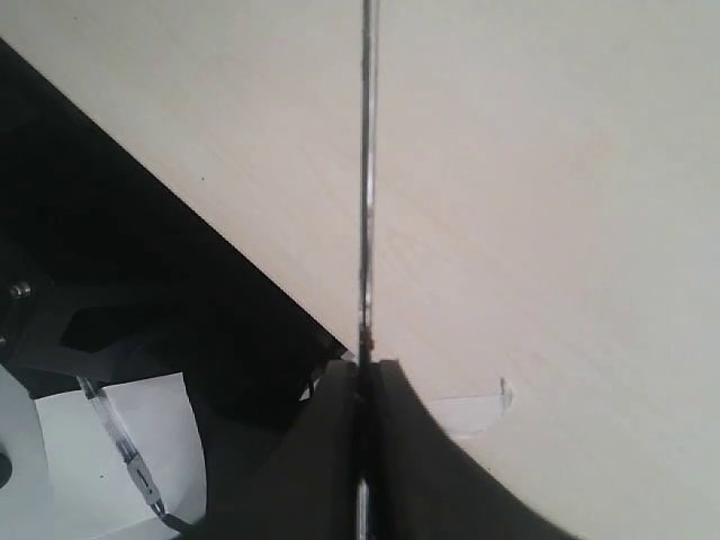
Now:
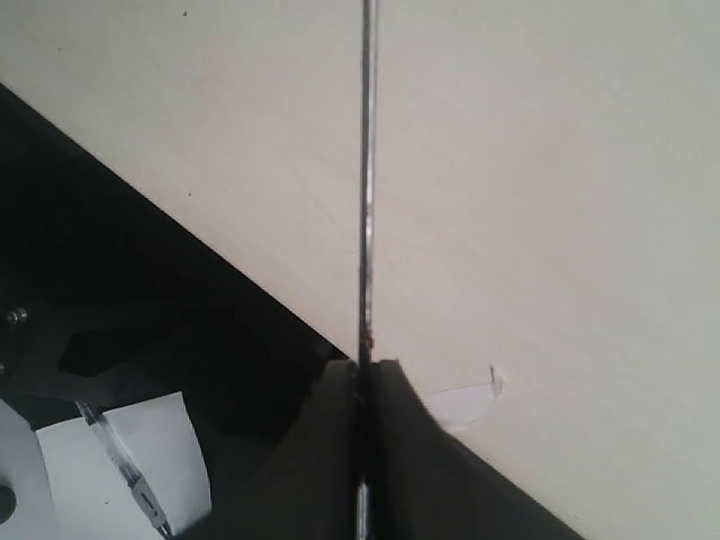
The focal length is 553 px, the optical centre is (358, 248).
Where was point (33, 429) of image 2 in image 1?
[32, 398]
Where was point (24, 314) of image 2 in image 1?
[27, 289]
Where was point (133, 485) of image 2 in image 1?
[129, 461]
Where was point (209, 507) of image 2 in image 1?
[204, 488]
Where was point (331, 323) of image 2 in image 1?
[338, 319]
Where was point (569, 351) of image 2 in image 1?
[582, 367]
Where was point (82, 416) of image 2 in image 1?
[82, 390]
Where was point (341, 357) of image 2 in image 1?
[346, 354]
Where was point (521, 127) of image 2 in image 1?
[551, 133]
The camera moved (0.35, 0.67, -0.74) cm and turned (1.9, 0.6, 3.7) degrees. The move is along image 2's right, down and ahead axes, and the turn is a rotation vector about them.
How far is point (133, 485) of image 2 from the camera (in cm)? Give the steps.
Same point in image 1: (129, 461)
Lens distortion: small
Corrected for the turn = (129, 461) rotated by (-1.9, -0.6, -3.7) degrees = (134, 498)
Disparity in y = 498 - 485 = 13 px
Pixels from centre = 498 - 248 = 250 px
Depth = (focal length · move down - pixels from centre · move ahead) / disparity = (553 · 0.67 - 250 · (-0.74)) / 13 = (370.51 - (-185)) / 13 = 555.51 / 13 = 42.7 cm
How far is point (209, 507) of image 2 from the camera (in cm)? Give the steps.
Same point in image 1: (204, 488)
Lens distortion: small
Corrected for the turn = (204, 488) rotated by (-1.9, -0.6, -3.7) degrees = (212, 521)
Disparity in y = 521 - 507 = 14 px
Pixels from centre = 521 - 248 = 273 px
Depth = (focal length · move down - pixels from centre · move ahead) / disparity = (553 · 0.67 - 273 · (-0.74)) / 14 = (370.51 - (-202.02)) / 14 = 572.53 / 14 = 40.9 cm
